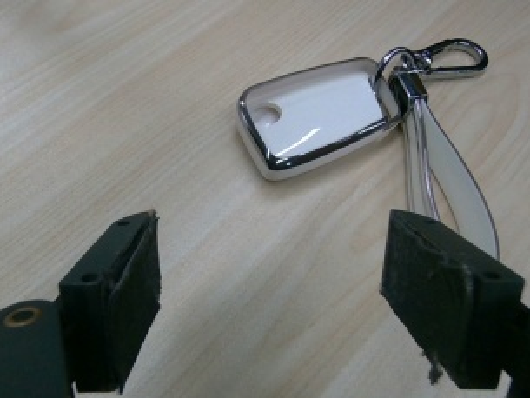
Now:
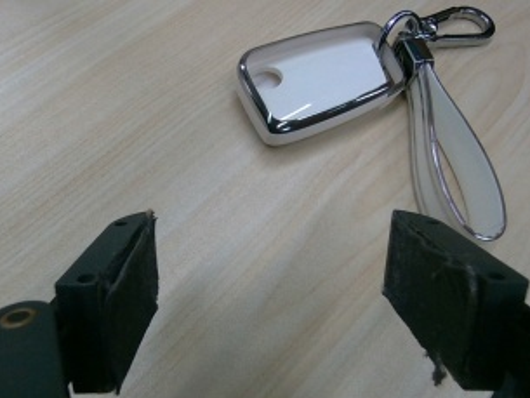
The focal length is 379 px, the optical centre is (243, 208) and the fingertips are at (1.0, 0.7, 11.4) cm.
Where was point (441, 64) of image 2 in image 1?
[436, 96]
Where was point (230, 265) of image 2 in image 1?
[231, 298]
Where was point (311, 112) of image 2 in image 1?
[309, 148]
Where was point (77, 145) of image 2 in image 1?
[83, 180]
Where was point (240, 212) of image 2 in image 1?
[241, 247]
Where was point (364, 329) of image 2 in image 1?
[369, 357]
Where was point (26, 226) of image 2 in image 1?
[35, 262]
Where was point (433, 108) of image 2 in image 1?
[427, 140]
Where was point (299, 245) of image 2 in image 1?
[298, 279]
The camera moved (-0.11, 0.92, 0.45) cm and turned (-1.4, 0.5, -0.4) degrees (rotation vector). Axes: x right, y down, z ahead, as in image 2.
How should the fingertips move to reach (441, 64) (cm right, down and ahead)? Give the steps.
Same point in image 1: (436, 96)
Lens distortion: small
Without the rotation = (436, 96) rotated by (1.4, -0.5, 0.4) degrees = (434, 88)
Shift in y = 88 - 64 = 24 px
Pixels from centre = 88 - 208 = -120 px
Depth = (focal length * move down - pixels from centre * move ahead) / shift = (379 * 0.92 - (-120) * 0.45) / 24 = (348.68 - (-54)) / 24 = 402.68 / 24 = 16.8 cm
Right of the camera: about 8.9 cm
Down from the camera: about -6.5 cm
Offset = (right, down, depth) - fingertips = (8.9, -6.5, 16.8) - (1.0, 0.7, 11.4) = (7.9, -7.2, 5.4) cm
Between the fingers? no
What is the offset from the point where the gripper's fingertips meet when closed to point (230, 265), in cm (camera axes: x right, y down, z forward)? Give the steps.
Same point in image 1: (231, 298)
Lens distortion: small
Without the rotation = (231, 298) rotated by (1.4, -0.5, 0.4) degrees = (227, 288)
Shift in y = 288 - 265 = 23 px
Pixels from centre = 288 - 208 = 80 px
Depth = (focal length * move down - pixels from centre * move ahead) / shift = (379 * 0.92 - 80 * 0.45) / 23 = (348.68 - 36) / 23 = 312.68 / 23 = 13.6 cm
Right of the camera = (x - centre x) * depth / focal length = (230 - 243) * 13.6 / 379 = -0.5 cm
Down from the camera = (y - centre y) * depth / focal length = (265 - 208) * 13.6 / 379 = 2.0 cm
Offset = (right, down, depth) - fingertips = (-0.5, 2.0, 13.6) - (1.0, 0.7, 11.4) = (-1.5, 1.3, 2.2) cm
Between the fingers? no
